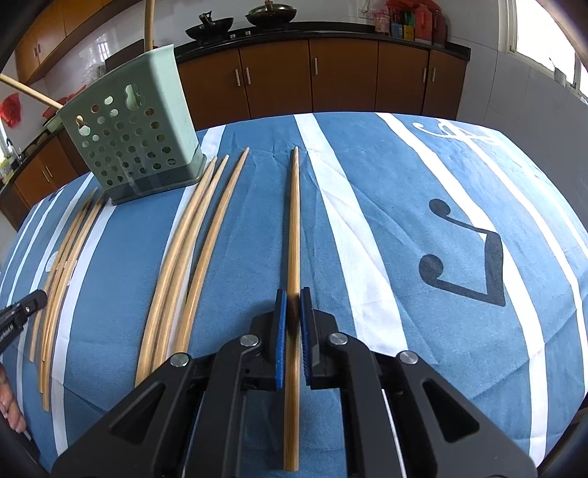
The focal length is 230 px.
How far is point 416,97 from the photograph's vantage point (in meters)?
1.160

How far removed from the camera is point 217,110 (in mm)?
1150

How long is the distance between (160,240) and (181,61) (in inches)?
51.29

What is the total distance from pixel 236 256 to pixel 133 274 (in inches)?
3.64

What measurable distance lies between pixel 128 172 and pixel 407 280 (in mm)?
276

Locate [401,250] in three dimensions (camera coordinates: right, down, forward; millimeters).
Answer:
(77, 8, 149)

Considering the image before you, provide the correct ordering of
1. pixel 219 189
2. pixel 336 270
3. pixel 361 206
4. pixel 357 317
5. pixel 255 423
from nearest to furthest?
pixel 255 423 → pixel 357 317 → pixel 336 270 → pixel 361 206 → pixel 219 189

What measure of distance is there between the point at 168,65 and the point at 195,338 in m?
0.219

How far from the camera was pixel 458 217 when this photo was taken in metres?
0.165

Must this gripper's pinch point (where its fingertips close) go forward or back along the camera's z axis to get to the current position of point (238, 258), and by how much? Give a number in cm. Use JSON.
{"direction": "forward", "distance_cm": 2.5}

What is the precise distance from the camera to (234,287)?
141 millimetres

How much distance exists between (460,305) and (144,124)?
28.9 centimetres

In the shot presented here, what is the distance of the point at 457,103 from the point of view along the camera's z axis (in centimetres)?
114.9

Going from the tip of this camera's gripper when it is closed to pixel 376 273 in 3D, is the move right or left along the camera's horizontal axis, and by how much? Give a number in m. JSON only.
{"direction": "right", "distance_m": 0.052}

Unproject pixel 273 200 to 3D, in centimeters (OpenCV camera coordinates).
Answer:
(-1.7, -3.3, 18.9)

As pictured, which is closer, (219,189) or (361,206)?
(361,206)

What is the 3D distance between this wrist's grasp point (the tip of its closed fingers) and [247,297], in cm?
3.0

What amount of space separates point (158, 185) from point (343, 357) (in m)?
0.238

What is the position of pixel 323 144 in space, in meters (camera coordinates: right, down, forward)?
(0.034, -0.109, 0.245)

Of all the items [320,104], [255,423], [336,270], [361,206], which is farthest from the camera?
[320,104]

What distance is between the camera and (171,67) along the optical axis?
5.50 inches

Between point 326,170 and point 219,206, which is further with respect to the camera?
point 326,170

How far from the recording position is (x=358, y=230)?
162 mm

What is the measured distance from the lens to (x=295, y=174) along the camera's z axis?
205mm

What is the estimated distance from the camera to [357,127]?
0.275 meters

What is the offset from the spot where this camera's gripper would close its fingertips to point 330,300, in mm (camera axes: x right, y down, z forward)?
(21, 0, 2)

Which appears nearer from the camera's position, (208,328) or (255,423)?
(255,423)
